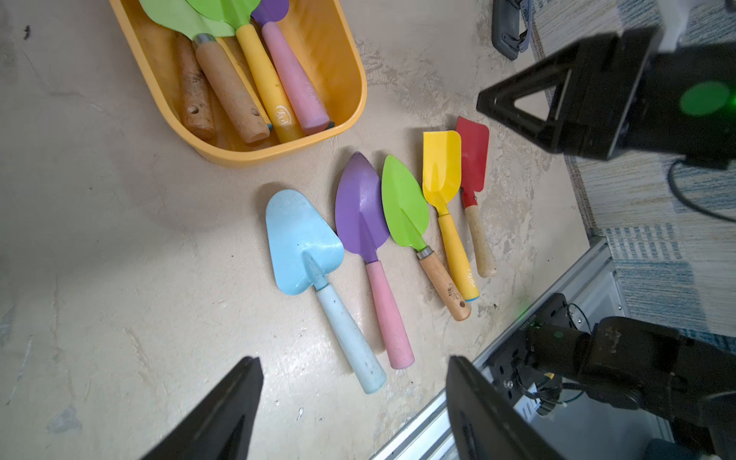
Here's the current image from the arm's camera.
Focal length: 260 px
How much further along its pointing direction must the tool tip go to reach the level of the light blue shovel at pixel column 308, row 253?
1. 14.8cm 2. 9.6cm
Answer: 1. 14.8cm
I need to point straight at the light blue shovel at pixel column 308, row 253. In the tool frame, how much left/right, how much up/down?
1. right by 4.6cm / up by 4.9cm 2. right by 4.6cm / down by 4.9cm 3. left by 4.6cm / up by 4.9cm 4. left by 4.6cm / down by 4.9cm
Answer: 4. left by 4.6cm / down by 4.9cm
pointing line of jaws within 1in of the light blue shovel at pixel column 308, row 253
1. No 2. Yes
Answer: 1. No
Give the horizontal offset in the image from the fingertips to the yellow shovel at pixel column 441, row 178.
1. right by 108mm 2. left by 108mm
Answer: 1. right by 108mm
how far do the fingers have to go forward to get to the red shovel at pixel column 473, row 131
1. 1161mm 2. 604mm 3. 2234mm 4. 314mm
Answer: 4. 314mm
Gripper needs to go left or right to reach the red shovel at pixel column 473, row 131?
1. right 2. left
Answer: 1. right
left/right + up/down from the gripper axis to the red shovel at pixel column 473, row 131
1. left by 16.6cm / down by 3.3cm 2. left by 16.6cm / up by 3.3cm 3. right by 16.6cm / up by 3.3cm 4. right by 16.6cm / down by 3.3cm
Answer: 3. right by 16.6cm / up by 3.3cm
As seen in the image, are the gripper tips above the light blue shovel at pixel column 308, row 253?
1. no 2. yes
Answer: 1. no
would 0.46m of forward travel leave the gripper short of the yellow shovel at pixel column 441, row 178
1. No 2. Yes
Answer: 1. No
